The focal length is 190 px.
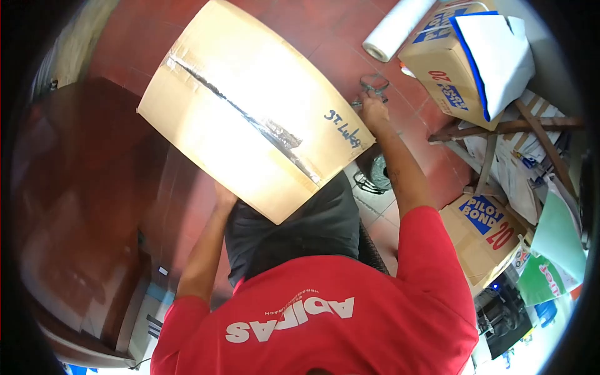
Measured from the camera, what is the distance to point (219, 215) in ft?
1.418

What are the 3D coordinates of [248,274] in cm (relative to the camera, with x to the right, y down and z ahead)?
(-12.7, 18.0, 41.0)

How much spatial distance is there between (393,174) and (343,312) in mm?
273

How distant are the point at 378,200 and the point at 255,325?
685mm

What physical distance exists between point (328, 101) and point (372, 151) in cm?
28.1

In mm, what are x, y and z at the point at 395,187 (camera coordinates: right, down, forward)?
(182, -20, 344)

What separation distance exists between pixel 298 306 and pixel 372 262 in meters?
0.442

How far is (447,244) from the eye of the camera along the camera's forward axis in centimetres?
20.0

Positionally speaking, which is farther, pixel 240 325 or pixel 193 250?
pixel 193 250

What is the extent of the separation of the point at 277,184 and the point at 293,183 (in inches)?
1.28

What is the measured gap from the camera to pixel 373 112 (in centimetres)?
44.0

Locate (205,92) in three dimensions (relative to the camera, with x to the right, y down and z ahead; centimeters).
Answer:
(-17.9, -19.2, 28.0)

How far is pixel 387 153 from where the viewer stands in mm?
384

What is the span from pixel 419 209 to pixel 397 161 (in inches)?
4.85

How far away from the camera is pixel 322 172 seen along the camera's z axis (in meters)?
0.389

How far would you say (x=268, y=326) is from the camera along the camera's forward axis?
21.0 cm

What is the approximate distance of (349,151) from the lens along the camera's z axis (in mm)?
359

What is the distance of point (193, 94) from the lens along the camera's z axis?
0.913ft

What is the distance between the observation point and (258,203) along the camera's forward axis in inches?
16.15
